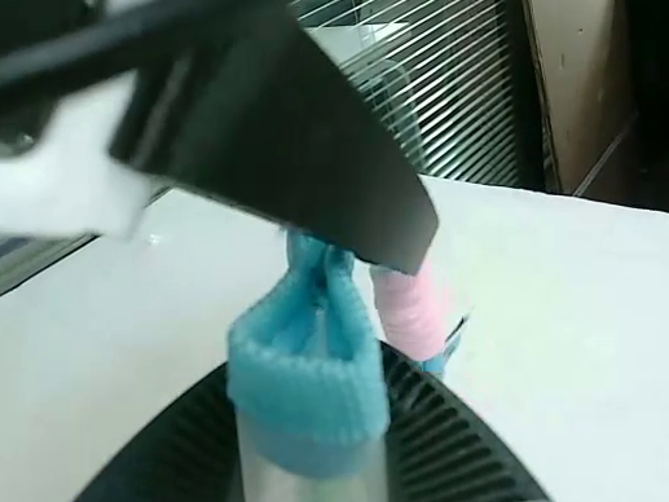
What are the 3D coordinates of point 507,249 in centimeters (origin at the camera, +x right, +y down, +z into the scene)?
(9.5, -0.1, 31.7)

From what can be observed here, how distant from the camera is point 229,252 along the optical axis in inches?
14.53

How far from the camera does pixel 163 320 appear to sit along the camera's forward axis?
0.343m

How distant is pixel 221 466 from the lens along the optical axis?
9.5 centimetres

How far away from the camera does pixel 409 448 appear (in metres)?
0.096

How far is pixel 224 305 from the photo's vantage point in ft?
1.110

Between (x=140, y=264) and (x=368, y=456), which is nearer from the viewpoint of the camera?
(x=368, y=456)

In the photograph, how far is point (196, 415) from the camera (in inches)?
4.12

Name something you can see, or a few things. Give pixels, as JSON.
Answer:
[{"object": "wooden cabinet", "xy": [572, 74]}]

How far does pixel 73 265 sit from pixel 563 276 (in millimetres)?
309

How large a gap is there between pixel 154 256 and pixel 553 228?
24.6 centimetres

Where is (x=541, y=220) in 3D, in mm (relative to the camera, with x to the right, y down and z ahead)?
(116, -17, 326)

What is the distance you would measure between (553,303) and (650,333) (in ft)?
0.146

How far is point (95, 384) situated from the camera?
0.321 metres

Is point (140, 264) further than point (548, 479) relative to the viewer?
Yes

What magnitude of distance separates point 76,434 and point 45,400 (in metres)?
0.035

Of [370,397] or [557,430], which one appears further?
[557,430]

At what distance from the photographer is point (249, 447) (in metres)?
0.103
